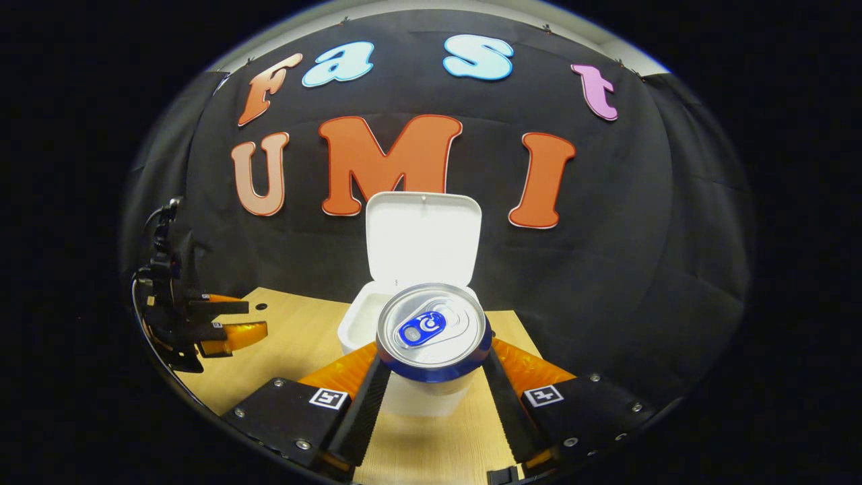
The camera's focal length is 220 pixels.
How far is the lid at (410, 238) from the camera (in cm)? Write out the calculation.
Actual size ≈ 18.7 cm
Edge pixels: (366, 238), (478, 238)
Size in pixels = 478 − 366 = 112 px
Depth = focal length × actual size ÷ size in pixels = 220 × 18.7 ÷ 112 = 36.7 cm
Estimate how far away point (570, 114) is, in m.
0.355
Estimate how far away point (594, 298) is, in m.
0.560
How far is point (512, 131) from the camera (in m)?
0.407
